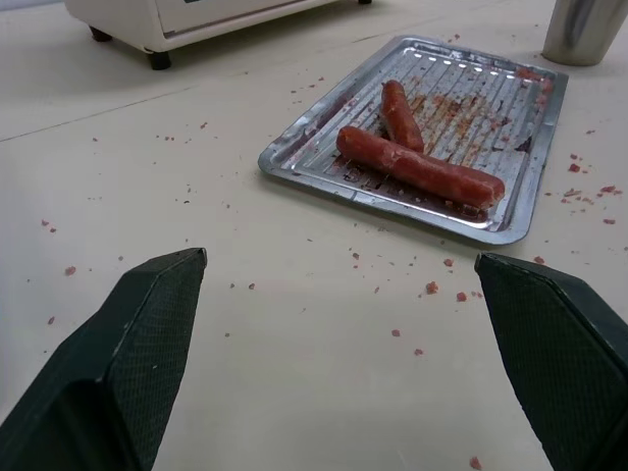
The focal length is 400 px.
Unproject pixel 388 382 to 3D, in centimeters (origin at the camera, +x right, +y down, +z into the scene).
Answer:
(2.5, 5.0, 13.7)

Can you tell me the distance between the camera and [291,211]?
0.686ft

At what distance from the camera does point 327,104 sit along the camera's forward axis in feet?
0.895

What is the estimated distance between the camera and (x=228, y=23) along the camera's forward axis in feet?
1.154

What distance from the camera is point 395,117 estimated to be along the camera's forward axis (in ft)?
0.800

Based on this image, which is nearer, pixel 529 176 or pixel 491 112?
pixel 529 176

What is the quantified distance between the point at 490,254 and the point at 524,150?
0.568 feet

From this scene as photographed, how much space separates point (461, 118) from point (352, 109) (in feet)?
0.241

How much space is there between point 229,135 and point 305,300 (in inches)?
5.85

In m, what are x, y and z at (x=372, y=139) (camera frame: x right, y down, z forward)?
(0.031, -0.052, 0.217)

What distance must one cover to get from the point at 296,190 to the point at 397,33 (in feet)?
0.957

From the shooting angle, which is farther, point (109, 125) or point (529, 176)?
point (109, 125)

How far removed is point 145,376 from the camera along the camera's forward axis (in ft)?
0.217

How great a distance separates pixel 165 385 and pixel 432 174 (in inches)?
6.39

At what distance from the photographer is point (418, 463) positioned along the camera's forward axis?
115 millimetres

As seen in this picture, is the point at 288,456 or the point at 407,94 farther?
the point at 407,94

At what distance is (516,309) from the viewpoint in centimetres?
8.4

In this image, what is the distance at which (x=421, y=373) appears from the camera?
5.48 inches

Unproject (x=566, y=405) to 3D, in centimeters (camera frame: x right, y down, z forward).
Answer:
(4.2, 2.9, 6.7)

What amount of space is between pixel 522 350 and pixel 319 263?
0.362 feet

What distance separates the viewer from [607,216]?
210 millimetres

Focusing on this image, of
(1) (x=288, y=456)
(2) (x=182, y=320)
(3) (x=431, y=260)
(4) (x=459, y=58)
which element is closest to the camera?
(2) (x=182, y=320)

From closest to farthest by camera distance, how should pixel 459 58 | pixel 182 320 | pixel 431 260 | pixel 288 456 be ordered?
pixel 182 320 → pixel 288 456 → pixel 431 260 → pixel 459 58
